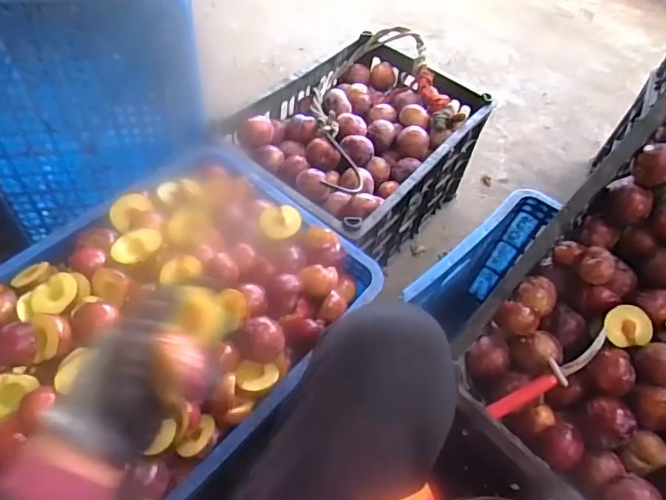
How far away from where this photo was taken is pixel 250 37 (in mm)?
1525

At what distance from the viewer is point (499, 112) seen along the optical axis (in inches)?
56.21

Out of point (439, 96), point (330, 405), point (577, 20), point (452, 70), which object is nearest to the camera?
point (330, 405)

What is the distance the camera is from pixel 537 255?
57.5 centimetres

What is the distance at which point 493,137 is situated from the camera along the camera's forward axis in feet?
4.438

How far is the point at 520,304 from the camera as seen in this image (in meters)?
0.615

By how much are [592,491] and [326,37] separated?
1.396m

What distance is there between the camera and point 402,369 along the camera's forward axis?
47.4cm

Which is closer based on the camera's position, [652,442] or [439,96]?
[652,442]

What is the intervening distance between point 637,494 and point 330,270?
1.366 ft

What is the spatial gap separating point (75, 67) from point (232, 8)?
101.3cm

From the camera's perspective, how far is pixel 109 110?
2.607 ft

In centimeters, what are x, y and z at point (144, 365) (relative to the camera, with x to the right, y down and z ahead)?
(-12.5, 7.6, 33.7)

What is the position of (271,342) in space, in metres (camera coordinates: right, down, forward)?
(-0.073, 0.109, 0.598)

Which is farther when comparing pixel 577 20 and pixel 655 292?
pixel 577 20

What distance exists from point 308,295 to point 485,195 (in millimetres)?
753

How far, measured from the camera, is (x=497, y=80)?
1474 millimetres

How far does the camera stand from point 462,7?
5.901 feet

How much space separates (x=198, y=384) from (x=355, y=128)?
69.7 cm

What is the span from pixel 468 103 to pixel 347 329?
70.9 cm

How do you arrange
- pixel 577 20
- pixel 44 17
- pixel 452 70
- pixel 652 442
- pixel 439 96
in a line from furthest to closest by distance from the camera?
pixel 577 20 > pixel 452 70 > pixel 439 96 > pixel 44 17 > pixel 652 442

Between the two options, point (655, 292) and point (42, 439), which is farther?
point (655, 292)

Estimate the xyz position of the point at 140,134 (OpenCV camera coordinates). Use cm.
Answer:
(-31.5, -19.0, 83.5)
